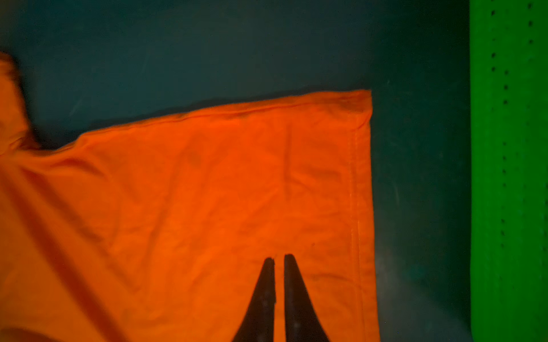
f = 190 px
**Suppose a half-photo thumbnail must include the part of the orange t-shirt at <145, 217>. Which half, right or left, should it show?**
Left.

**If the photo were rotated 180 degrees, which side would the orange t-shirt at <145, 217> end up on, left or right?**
Right.

